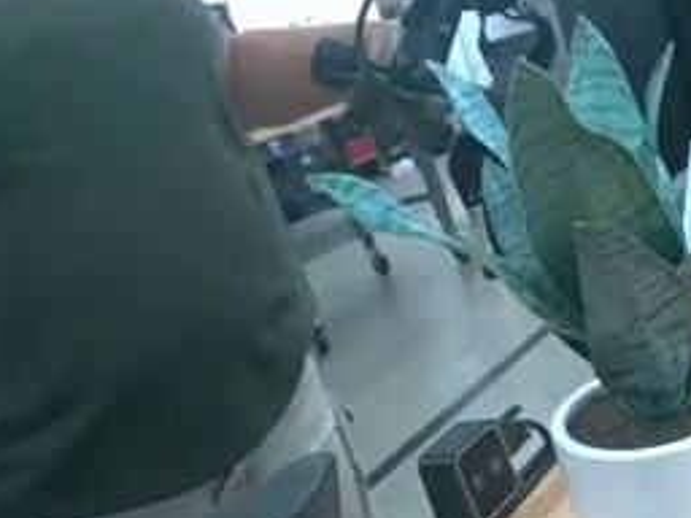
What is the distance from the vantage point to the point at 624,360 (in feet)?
1.143

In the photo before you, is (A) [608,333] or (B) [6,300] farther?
(B) [6,300]

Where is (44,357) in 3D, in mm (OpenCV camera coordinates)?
(-164, 56, 506)

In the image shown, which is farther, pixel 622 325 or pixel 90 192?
pixel 90 192

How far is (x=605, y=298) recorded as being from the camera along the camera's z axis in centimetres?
32.4

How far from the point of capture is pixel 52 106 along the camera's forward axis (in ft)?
1.684

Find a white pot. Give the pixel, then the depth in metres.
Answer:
(662,484), 0.337 metres

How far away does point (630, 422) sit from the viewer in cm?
37.8

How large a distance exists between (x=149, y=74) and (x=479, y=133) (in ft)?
0.880

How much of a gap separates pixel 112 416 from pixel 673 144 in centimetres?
53.0

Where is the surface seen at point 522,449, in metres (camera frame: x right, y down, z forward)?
(0.103, 0.111, 0.494)

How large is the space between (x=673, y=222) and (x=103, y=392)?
339mm

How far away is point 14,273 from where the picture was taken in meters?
0.500

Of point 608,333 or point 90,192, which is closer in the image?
point 608,333

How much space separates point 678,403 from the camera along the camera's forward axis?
36.5 centimetres

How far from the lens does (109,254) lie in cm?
52.2

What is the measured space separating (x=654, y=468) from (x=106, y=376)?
31.7cm

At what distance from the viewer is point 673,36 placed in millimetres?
730
